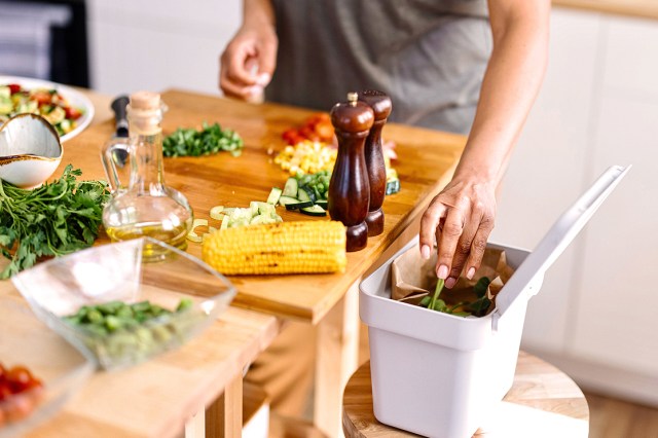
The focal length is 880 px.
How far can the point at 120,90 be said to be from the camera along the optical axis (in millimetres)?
3771

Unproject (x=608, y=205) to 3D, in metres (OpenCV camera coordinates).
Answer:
(0.88, -0.04, 2.79)

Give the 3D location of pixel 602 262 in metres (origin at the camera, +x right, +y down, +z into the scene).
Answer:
(0.89, 0.14, 2.88)

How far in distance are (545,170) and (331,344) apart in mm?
1191

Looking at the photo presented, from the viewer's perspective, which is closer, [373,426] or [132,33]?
[373,426]

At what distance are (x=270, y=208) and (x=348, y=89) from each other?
82cm

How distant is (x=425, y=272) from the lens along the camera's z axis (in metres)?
1.53

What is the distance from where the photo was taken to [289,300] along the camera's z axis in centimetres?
121

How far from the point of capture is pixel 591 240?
287cm

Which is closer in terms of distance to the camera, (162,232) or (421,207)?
(162,232)

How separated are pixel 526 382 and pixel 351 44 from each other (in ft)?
3.23

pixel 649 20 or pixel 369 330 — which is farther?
pixel 649 20

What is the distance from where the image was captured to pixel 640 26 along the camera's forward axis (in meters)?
2.66

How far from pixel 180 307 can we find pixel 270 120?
97cm

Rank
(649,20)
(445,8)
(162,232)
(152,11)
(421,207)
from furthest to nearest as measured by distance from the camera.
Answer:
(152,11)
(649,20)
(445,8)
(421,207)
(162,232)

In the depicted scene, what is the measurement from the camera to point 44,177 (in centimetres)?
152

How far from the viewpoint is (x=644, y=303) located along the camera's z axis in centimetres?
283

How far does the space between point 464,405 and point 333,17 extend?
1143 mm

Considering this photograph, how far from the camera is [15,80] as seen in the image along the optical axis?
7.21 ft

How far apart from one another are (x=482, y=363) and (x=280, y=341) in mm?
932

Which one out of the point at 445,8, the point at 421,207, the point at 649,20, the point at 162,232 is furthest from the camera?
the point at 649,20

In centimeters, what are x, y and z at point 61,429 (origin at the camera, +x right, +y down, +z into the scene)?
(-29, 23, 95)

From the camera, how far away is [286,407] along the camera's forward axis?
2262 millimetres
